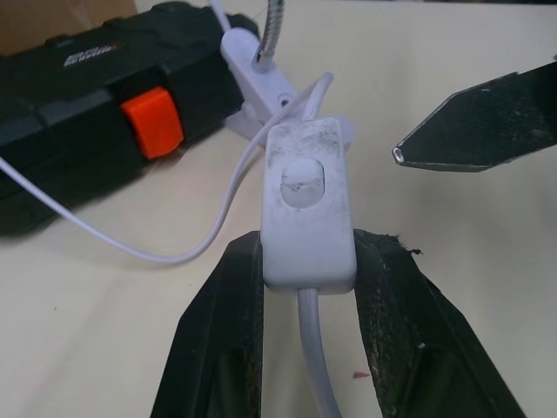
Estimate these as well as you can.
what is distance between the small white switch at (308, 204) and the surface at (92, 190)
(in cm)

17.3 cm

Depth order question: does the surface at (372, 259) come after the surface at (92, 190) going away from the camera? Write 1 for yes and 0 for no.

0

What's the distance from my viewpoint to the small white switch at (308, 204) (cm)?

9.6 cm

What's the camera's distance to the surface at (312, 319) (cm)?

8.9 cm

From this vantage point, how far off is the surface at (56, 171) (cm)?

18.9 cm

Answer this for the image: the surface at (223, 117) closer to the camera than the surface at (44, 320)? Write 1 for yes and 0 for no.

0

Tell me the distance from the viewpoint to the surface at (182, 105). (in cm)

22.4 cm

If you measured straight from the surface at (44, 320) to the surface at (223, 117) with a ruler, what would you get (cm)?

17.0 cm

